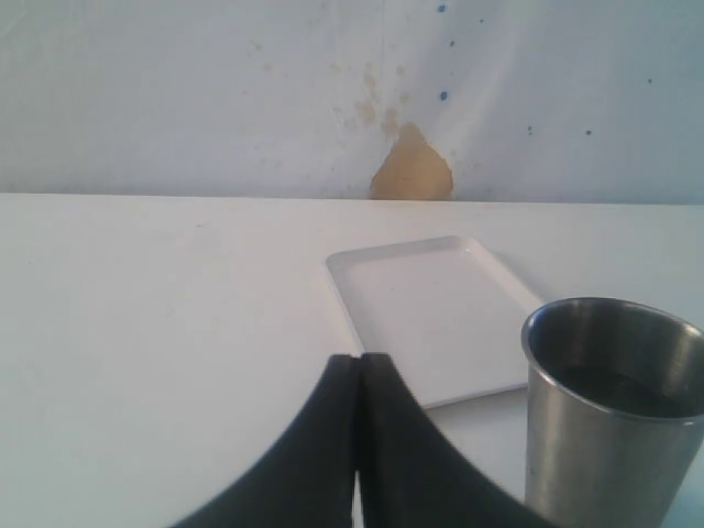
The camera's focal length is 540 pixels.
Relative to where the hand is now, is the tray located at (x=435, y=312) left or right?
Right.

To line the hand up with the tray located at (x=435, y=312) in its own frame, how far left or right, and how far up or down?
Right: 7.8 cm, then down: 17.3 cm.

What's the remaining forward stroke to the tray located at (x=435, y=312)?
35.4 cm.

